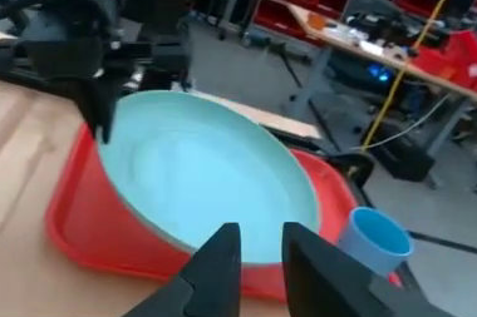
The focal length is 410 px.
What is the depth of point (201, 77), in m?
3.227
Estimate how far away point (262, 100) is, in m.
3.265
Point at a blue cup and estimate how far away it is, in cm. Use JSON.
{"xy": [384, 236], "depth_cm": 48.3}
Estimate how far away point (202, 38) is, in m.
4.103
